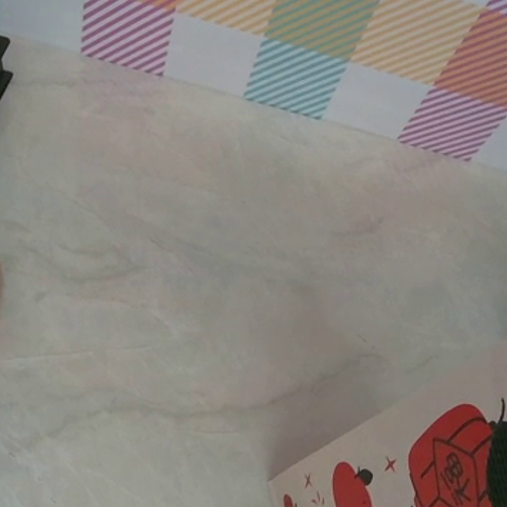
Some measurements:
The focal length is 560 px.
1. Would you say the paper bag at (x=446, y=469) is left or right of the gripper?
right
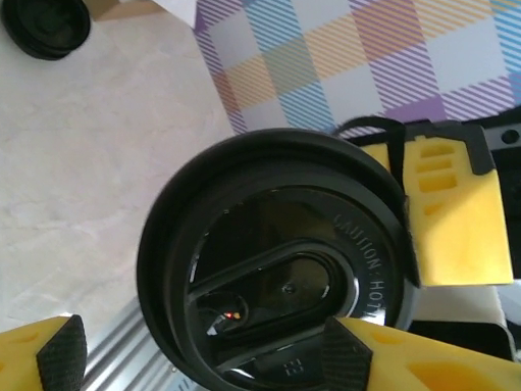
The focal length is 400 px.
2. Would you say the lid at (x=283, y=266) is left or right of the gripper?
right
